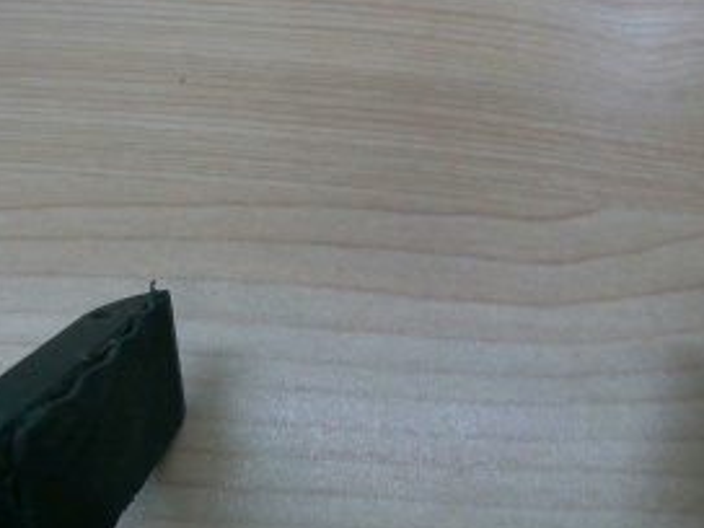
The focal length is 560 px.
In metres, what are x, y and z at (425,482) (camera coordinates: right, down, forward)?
(0.012, 0.036, 0.091)

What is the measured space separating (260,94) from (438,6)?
52 mm

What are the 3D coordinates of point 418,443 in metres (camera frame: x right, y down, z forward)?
(0.011, 0.030, 0.094)

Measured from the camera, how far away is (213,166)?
12.5cm

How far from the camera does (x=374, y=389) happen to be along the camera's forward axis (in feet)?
0.325

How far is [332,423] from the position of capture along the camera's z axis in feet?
0.318

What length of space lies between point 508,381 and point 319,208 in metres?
0.051

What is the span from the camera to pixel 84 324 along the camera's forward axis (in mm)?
75

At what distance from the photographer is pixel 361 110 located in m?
0.129

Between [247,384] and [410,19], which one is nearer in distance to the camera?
[247,384]

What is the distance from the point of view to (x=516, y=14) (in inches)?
5.52

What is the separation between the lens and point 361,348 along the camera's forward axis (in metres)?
0.103

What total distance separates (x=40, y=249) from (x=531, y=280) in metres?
0.098

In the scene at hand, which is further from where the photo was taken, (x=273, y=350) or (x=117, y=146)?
(x=117, y=146)

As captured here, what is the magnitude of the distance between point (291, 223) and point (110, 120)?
0.052 metres

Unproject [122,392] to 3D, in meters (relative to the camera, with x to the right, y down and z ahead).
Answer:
(-0.028, 0.016, 0.072)

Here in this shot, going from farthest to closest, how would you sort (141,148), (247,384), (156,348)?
(141,148) → (247,384) → (156,348)

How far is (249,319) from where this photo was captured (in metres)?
0.107

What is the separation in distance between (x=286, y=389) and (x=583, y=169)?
0.250 ft

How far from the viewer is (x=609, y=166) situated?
11.7 cm

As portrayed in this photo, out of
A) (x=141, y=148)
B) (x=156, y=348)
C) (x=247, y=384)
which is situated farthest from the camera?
(x=141, y=148)

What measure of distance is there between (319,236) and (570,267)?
0.050m
